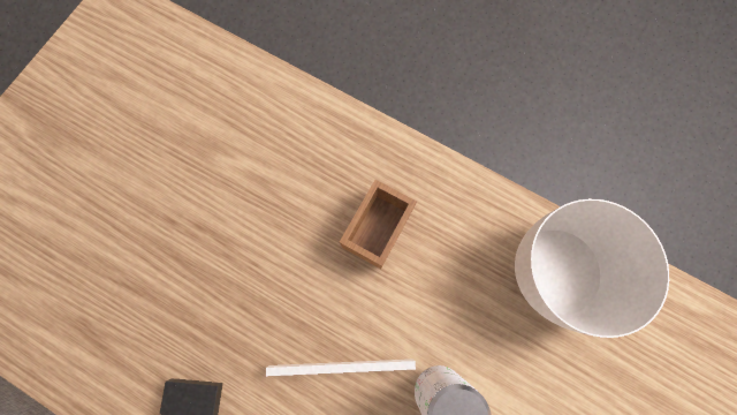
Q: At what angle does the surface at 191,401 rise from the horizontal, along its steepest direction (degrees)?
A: 0°.
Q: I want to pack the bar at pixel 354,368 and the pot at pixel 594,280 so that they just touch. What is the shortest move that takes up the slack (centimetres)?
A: 16.3 centimeters.
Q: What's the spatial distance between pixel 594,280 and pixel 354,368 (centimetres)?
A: 34.9 centimeters.
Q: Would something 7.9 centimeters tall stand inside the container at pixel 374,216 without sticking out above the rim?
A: Nope.
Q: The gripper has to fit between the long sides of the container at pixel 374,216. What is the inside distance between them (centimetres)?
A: 4.7 centimeters.
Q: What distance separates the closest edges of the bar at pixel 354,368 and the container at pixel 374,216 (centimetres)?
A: 12.0 centimeters.
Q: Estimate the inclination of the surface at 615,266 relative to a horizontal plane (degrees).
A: 72°.
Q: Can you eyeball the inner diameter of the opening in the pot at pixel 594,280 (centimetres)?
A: 15.3 centimeters.
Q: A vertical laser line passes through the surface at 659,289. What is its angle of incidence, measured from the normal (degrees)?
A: 89°.
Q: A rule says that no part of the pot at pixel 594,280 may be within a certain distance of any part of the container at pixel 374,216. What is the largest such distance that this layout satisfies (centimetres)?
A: 14.2 centimeters.
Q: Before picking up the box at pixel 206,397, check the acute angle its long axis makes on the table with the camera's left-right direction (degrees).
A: 5°.
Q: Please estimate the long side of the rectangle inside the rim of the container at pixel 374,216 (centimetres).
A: 7.9 centimeters.
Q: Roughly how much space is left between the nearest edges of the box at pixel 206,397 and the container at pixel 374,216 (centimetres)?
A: 23.5 centimeters.
